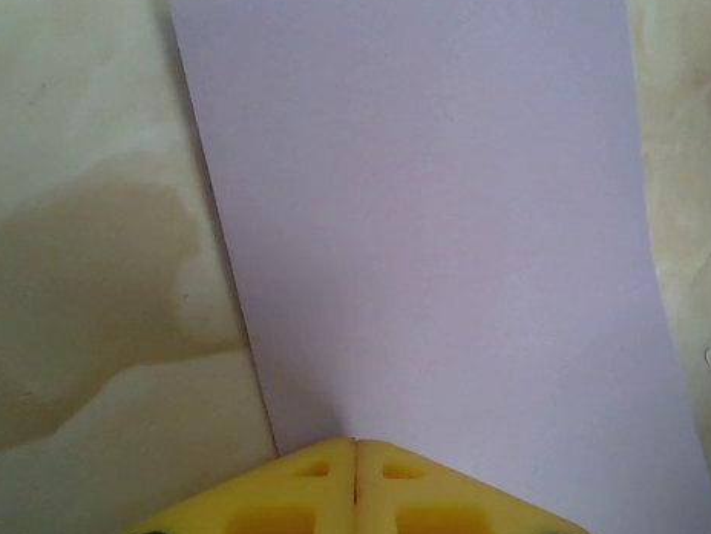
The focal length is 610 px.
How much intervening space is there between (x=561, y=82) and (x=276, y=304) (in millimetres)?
71

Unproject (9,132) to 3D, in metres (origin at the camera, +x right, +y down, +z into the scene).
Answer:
(-0.038, -0.015, 0.065)

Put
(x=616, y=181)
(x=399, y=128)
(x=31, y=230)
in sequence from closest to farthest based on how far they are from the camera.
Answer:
(x=31, y=230)
(x=399, y=128)
(x=616, y=181)

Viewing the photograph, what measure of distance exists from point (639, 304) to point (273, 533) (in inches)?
4.01

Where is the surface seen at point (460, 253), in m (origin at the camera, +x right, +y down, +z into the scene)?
(0.018, -0.002, 0.105)

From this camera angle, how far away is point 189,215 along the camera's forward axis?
3.06 inches

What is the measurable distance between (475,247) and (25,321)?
7.1 cm

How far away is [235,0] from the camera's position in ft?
0.255

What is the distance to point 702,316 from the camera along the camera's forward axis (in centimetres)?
15.5

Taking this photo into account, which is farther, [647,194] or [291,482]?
[647,194]

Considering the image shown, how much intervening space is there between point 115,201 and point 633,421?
12.5 cm

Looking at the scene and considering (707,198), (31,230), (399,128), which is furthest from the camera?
(707,198)

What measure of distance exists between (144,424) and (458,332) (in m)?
0.055

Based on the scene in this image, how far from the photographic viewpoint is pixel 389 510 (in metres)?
0.071

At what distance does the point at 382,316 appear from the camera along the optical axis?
3.82 inches

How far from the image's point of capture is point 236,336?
0.274 ft

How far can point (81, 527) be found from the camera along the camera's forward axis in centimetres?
7.5

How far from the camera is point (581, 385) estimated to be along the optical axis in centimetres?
12.9

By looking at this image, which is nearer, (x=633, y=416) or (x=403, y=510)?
(x=403, y=510)

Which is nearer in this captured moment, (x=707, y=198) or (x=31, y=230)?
(x=31, y=230)

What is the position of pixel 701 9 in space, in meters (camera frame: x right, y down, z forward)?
(0.082, -0.061, 0.140)

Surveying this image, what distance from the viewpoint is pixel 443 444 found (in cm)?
10.8
